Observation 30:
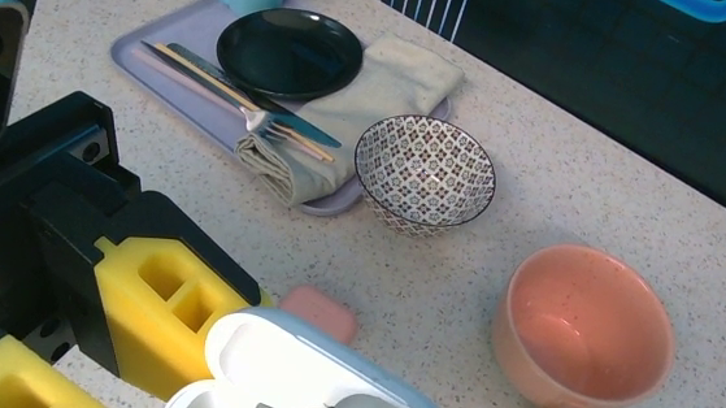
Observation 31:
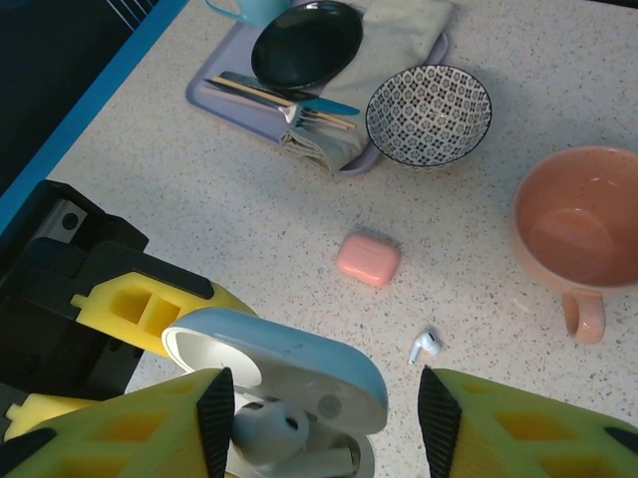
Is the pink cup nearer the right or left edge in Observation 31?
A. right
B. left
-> A
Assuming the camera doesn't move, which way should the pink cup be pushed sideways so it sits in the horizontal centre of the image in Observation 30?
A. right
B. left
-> B
